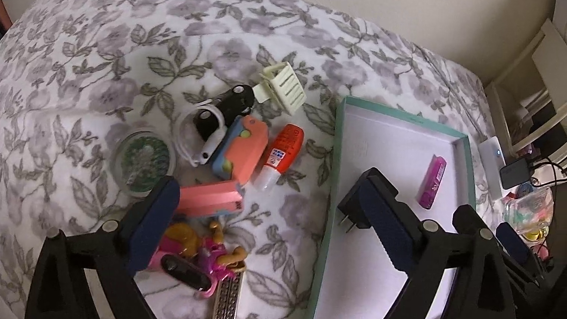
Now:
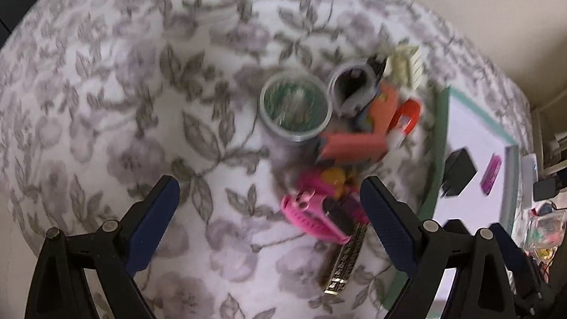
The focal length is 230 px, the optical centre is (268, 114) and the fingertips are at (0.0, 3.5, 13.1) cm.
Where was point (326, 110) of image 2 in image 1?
[168, 164]
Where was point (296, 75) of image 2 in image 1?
[146, 131]
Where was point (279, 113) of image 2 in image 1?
[130, 173]
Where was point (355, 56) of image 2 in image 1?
[223, 90]
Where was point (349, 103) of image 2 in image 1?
[201, 149]
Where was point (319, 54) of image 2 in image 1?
[182, 97]
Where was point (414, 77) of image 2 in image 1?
[287, 100]
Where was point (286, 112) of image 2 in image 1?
[135, 171]
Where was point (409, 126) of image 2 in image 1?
[285, 160]
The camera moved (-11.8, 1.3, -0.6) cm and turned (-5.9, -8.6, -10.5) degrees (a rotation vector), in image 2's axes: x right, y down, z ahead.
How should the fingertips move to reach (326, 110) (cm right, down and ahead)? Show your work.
Same point in image 1: (168, 164)
Lens distortion: too large to triangulate
Depth by eye ≈ 20.8 cm
Right of the camera ≈ 5.4 cm
Down from the camera ≈ -0.3 cm
From the fingertips = (right, down, depth) - fingertips = (5.4, -0.3, 20.8) - (0.0, 3.5, 13.1) = (5.4, -3.8, 7.7) cm
Between the fingers? no
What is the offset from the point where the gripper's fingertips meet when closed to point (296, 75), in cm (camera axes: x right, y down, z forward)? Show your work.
Same point in image 1: (146, 131)
Lens distortion: too large to triangulate
Depth by eye ≈ 22.1 cm
Right of the camera = (x - centre x) * depth / focal length = (296 - 268) * 22.1 / 230 = 2.7 cm
Down from the camera = (y - centre y) * depth / focal length = (75 - 114) * 22.1 / 230 = -3.7 cm
From the fingertips = (right, down, depth) - fingertips = (2.7, -3.7, 22.1) - (0.0, 3.5, 13.1) = (2.7, -7.2, 9.0) cm
Between the fingers? no
